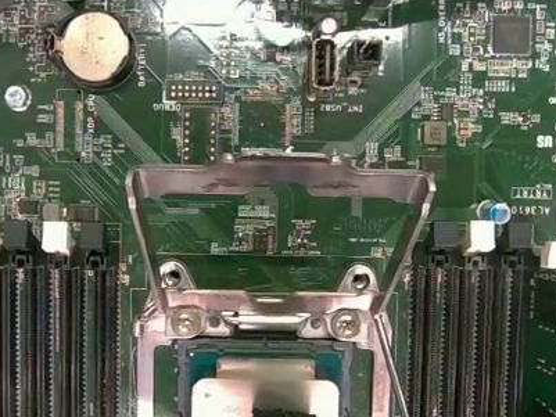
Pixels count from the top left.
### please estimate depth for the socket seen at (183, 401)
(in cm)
16.0 centimeters

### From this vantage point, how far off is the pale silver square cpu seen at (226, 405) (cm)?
15.6 centimeters

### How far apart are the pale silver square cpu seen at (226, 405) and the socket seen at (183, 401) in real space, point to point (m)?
0.014 meters

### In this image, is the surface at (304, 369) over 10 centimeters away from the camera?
Yes

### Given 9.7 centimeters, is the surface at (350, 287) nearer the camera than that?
No

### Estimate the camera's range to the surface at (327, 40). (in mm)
153 millimeters

